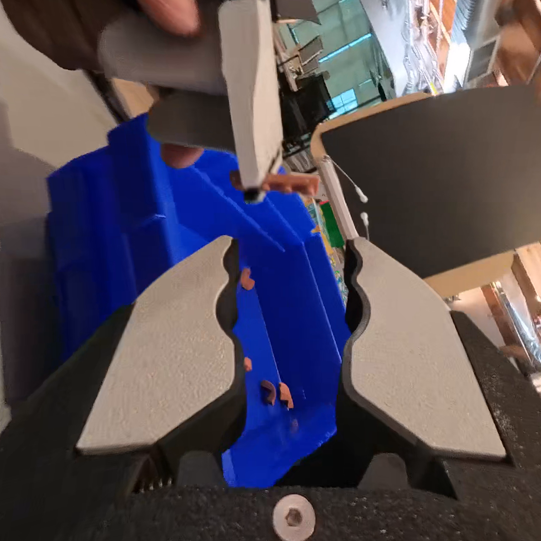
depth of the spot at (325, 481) 13.3cm
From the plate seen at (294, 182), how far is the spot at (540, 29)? 544.1cm
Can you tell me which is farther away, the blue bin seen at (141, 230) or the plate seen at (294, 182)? the blue bin
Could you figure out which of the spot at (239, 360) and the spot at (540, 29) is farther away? the spot at (540, 29)
